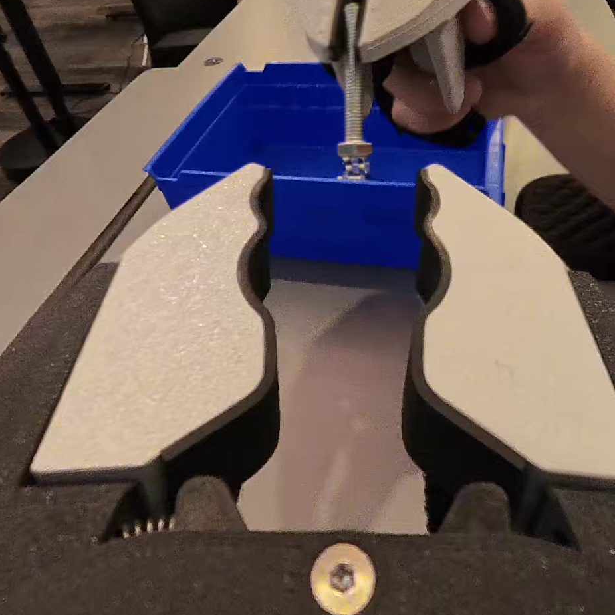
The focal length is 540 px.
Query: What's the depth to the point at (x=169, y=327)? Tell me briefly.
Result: The depth is 8.4 centimeters.
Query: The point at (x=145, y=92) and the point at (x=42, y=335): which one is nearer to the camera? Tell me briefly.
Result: The point at (x=42, y=335), by the look of it.
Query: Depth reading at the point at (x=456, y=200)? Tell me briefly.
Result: The point at (x=456, y=200) sits about 10.8 centimeters away.
